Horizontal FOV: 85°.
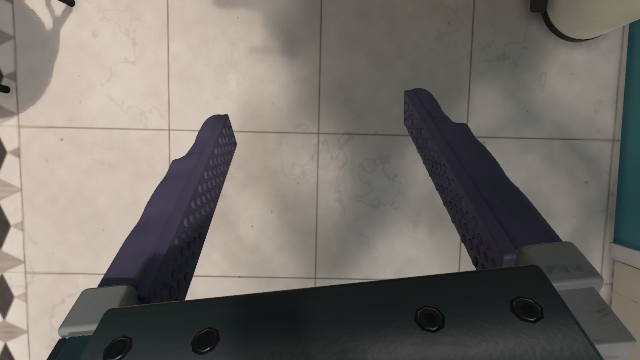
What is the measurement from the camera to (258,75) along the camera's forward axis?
1.11 metres

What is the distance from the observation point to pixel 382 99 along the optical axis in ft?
3.69

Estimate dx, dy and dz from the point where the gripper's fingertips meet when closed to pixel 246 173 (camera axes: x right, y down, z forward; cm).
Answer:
(-23.8, 0.8, 97.4)

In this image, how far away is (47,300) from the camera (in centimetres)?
116.8

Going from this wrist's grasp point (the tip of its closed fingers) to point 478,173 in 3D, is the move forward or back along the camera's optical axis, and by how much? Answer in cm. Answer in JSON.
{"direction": "back", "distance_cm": 6.5}

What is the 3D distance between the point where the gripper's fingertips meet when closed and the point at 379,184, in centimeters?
100.1

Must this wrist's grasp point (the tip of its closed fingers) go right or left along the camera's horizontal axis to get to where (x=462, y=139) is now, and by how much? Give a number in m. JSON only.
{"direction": "right", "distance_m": 0.049}

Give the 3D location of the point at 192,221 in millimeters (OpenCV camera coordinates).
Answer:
(-40, 13, 110)

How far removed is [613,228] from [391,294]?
4.828ft

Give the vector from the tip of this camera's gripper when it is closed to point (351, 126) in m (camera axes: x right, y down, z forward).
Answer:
(0.103, -0.143, 0.964)

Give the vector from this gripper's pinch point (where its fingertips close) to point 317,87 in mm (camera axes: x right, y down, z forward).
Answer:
(-7, -266, 953)

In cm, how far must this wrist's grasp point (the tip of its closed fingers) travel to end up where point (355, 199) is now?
99.5

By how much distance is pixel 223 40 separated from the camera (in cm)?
110.4

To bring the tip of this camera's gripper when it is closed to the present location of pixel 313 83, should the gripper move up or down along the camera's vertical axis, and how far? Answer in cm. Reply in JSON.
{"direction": "up", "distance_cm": 27.9}

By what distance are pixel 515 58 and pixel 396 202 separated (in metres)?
0.59

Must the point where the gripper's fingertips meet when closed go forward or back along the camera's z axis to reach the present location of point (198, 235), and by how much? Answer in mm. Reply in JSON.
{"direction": "back", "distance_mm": 52}

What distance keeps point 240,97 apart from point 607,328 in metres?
1.14

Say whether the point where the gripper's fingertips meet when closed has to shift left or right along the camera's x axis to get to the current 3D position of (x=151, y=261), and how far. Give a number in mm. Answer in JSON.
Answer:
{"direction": "left", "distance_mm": 42}

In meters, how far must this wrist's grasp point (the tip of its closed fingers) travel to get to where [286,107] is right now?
0.98

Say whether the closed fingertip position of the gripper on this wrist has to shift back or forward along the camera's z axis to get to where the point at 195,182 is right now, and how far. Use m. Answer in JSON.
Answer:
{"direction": "back", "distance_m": 0.048}
